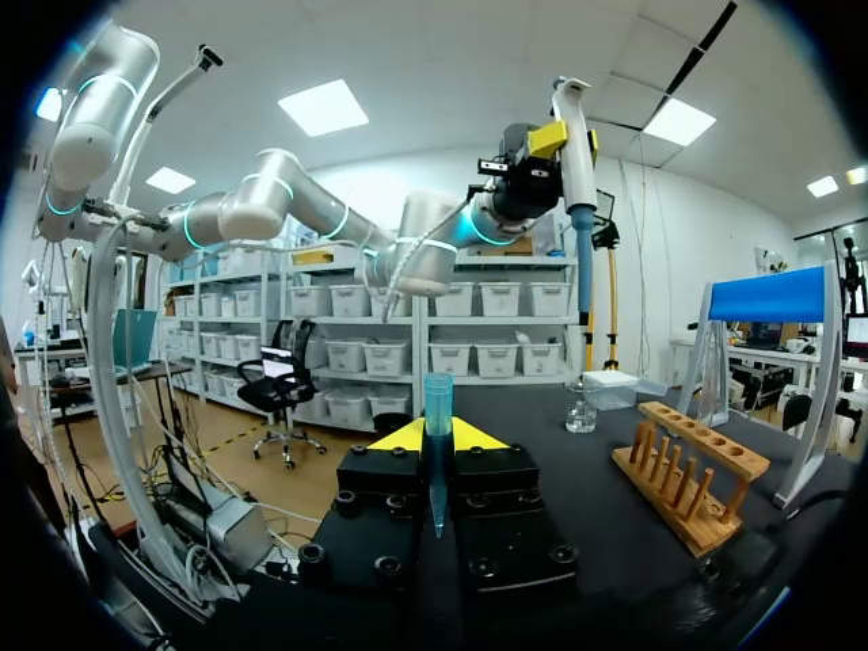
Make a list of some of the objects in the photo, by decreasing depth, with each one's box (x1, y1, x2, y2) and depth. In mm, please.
white storage bin: [201, 332, 221, 358]; 2286 mm
white storage bin: [220, 296, 236, 317]; 2262 mm
white storage bin: [217, 334, 239, 361]; 2226 mm
white storage bin: [235, 289, 260, 317]; 2208 mm
white storage bin: [236, 335, 262, 361]; 2178 mm
white storage bin: [330, 285, 370, 317]; 2067 mm
white storage bin: [288, 286, 331, 317]; 2057 mm
white storage bin: [369, 385, 411, 416]; 2056 mm
white storage bin: [326, 339, 365, 372]; 2024 mm
white storage bin: [326, 388, 370, 427]; 2005 mm
white storage bin: [435, 282, 475, 316]; 1966 mm
white storage bin: [429, 342, 471, 376]; 1962 mm
white storage bin: [363, 340, 410, 377]; 1956 mm
white storage bin: [479, 282, 521, 316]; 1932 mm
white storage bin: [522, 343, 561, 376]; 1893 mm
white storage bin: [475, 343, 518, 378]; 1887 mm
white storage bin: [529, 282, 570, 316]; 1885 mm
black office chair: [236, 320, 327, 469]; 1465 mm
white storage bin: [582, 370, 637, 411]; 536 mm

